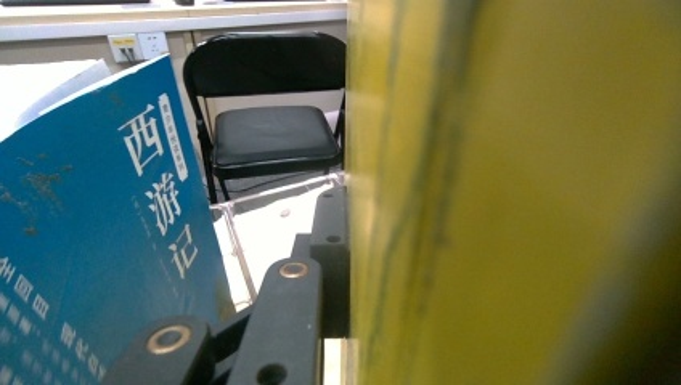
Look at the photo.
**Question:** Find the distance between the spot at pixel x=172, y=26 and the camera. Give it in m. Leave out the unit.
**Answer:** 1.154

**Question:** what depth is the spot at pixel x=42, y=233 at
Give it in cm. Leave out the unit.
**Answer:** 9.5

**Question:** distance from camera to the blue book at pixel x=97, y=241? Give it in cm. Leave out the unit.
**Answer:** 11.8

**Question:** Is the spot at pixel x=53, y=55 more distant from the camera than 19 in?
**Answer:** Yes

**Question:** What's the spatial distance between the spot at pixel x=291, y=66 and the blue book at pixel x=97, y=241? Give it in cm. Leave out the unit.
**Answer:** 83.3

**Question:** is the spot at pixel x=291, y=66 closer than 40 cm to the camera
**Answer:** No

